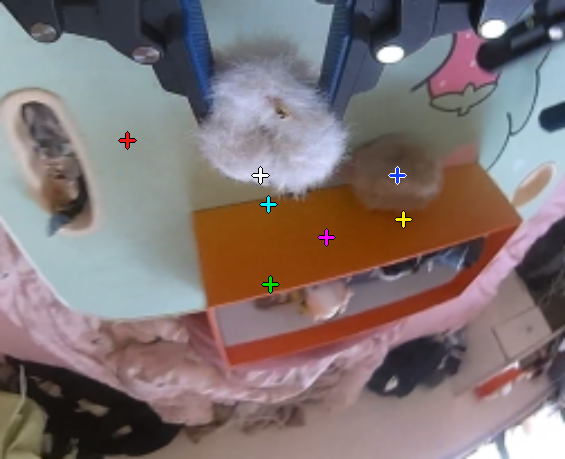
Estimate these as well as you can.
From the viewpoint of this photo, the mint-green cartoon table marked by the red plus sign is 7 inches away.
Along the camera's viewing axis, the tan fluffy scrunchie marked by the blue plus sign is 8 inches out.
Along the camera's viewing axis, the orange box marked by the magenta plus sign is 9 inches out.
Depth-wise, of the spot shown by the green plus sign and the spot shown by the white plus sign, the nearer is the spot shown by the white plus sign.
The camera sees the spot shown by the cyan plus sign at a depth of 9 inches.
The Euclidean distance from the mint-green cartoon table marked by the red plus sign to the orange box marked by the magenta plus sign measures 5 inches.
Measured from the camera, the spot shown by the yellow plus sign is 9 inches away.
